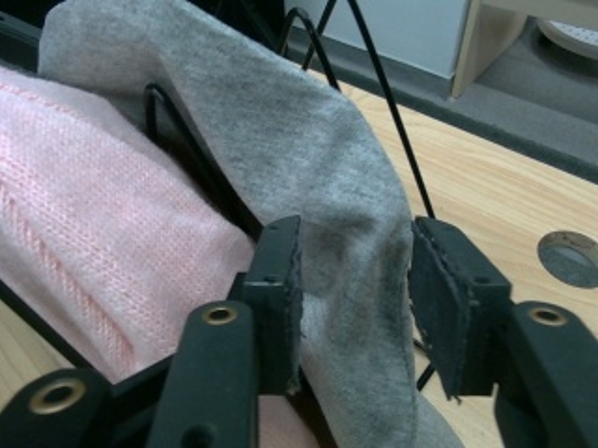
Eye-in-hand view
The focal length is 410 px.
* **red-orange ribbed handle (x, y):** not found
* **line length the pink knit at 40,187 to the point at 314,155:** 5.8 cm
